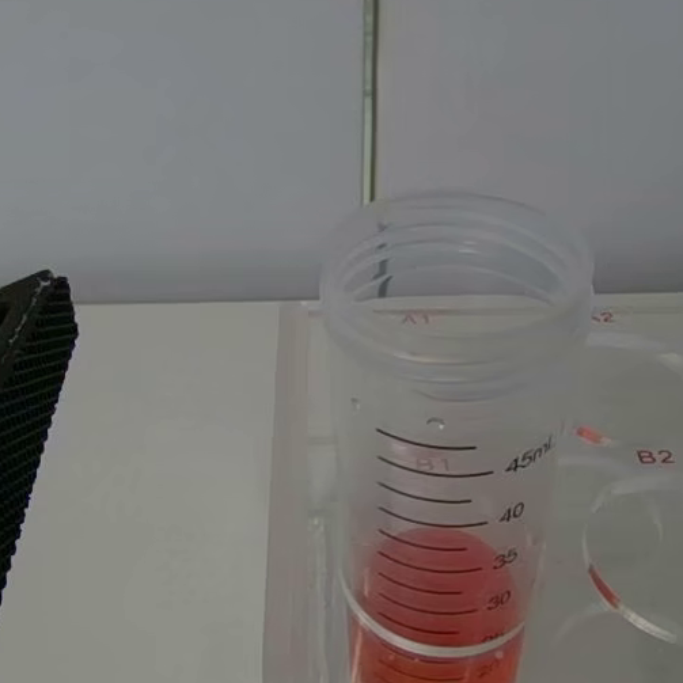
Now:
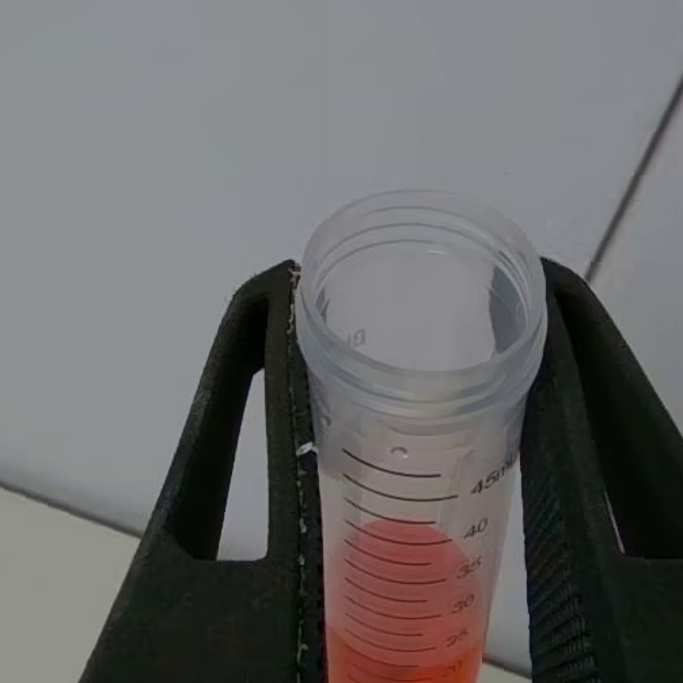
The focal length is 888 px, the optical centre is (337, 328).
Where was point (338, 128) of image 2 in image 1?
out of view
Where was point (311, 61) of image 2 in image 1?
out of view
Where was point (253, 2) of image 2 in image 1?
out of view
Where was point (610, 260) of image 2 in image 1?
out of view
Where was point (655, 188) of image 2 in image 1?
out of view
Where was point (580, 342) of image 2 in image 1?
on the gripper
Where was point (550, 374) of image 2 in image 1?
on the gripper
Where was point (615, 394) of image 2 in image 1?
on the gripper
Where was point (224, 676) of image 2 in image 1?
on the gripper
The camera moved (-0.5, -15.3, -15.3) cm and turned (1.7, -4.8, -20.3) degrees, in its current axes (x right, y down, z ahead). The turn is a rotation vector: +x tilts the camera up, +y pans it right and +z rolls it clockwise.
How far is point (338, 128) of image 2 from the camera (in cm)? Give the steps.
In image 1: out of view, so can't triangulate
Depth by eye ~ 30.5 cm
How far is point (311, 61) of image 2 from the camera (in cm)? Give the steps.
In image 1: out of view, so can't triangulate
Depth by eye ~ 29.4 cm
